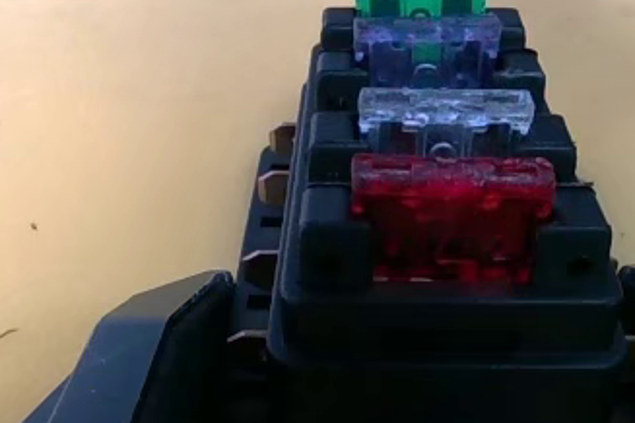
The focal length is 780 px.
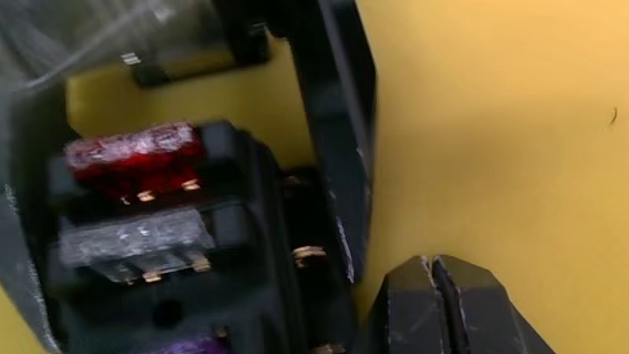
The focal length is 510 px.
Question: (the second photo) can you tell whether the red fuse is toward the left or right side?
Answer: left

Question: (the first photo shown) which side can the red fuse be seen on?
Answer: right

